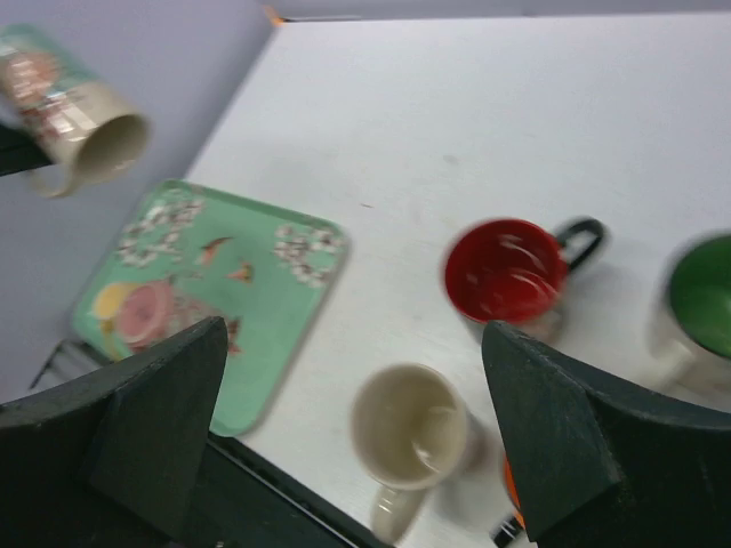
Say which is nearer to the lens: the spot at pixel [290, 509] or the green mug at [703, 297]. The green mug at [703, 297]
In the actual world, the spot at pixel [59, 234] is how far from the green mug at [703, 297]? 33.6 inches
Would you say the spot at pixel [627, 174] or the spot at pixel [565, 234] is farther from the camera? The spot at pixel [627, 174]
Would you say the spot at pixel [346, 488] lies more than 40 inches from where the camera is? No
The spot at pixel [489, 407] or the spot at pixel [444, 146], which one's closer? The spot at pixel [489, 407]
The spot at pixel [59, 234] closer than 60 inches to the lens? Yes
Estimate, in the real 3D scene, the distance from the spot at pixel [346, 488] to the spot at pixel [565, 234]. 13.1 inches
